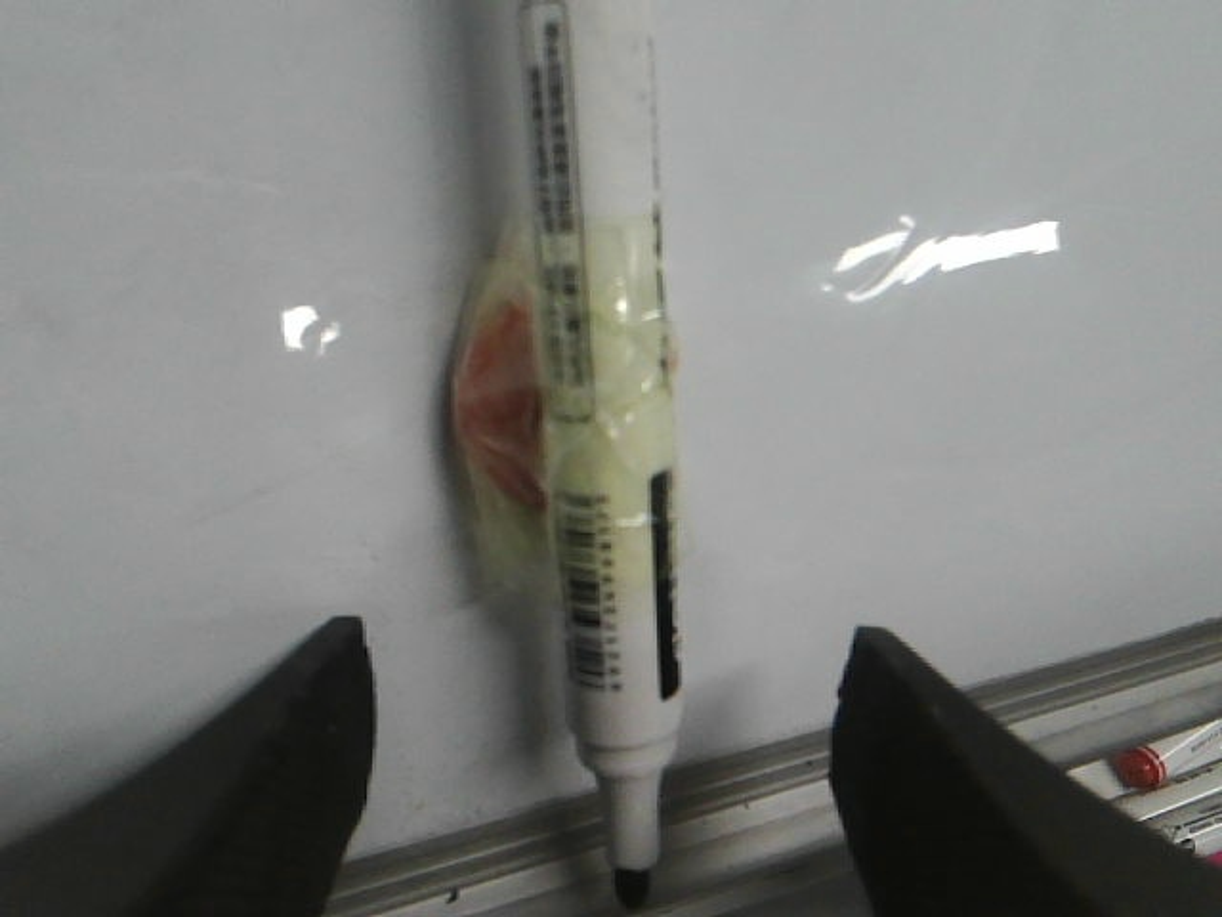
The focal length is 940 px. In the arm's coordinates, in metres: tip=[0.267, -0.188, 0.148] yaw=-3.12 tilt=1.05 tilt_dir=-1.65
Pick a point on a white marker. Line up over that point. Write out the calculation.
White marker: at (587, 48)
Spot straight below the gripper: (608, 688)
Error right in the picture ≈ -0.016 m
Error up in the picture ≈ 0.044 m
Picture right, in the arm's axes = (cos(yaw), sin(yaw)) = (cos(-3.12), sin(-3.12)) = (-1.000, -0.022)
Picture up, in the arm's axes = (-sin(yaw), cos(yaw)) = (0.022, -1.000)
Move = error right × picture right + error up × picture up = -0.016 × (-1.000, -0.022) + 0.044 × (0.022, -1.000) = (0.017, -0.044) m
New position = tip + move = (0.267, -0.188) + (0.017, -0.044) = (0.284, -0.232) m
Distance to move = √(0.017² + (-0.044)²) = 0.047 m
Lined up to begin with (within 0.02 m)? 0.047 ≥ 0.02, so no
